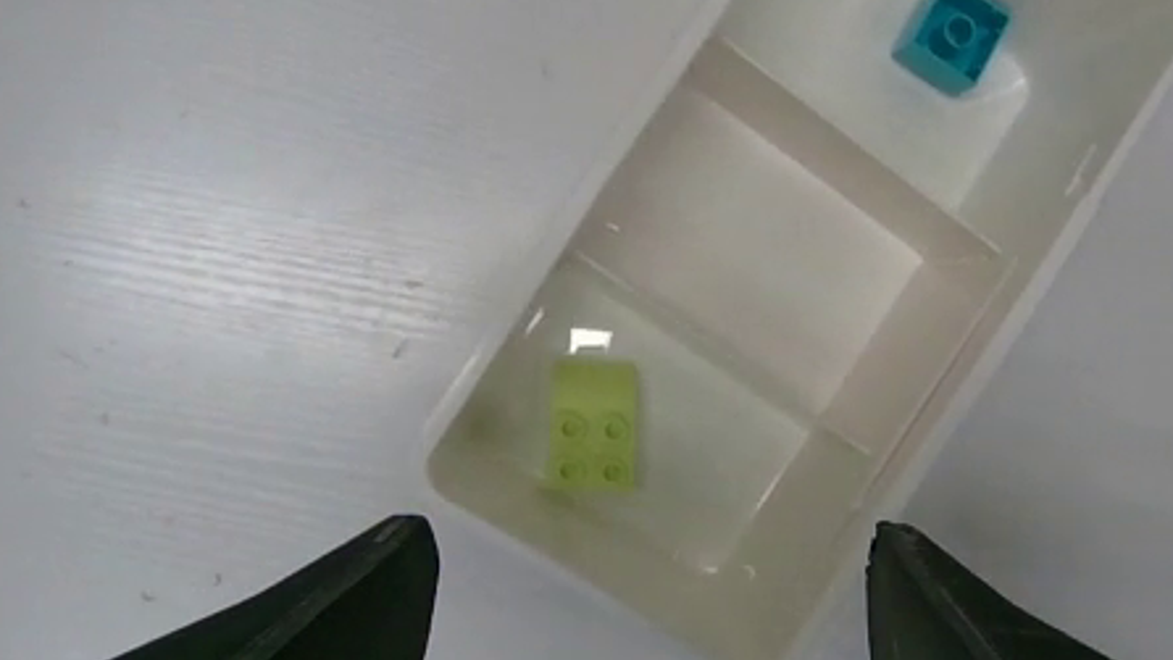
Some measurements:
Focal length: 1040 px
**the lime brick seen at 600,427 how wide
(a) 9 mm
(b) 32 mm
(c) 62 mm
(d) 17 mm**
b

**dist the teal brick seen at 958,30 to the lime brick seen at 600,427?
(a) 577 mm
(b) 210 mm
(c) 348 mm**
b

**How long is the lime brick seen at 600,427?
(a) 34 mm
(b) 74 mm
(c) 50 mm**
c

